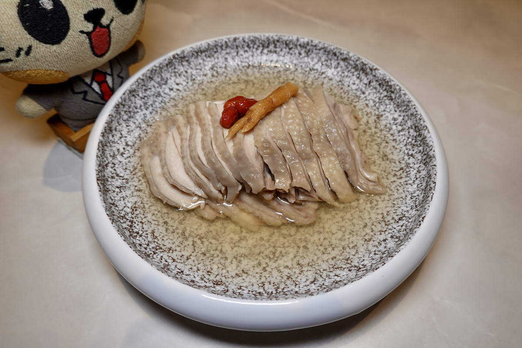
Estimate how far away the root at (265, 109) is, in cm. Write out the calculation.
Endpoints: (225, 137), (294, 84)
True span ≈ 6.4 cm
Span in pixels = sqrt((294 - 225)^2 + (137 - 84)^2) = 87 px
Focal length ≈ 350 px
Depth = focal length * true span / span in pixels = 350 * 6.4 / 87 = 25.7 cm
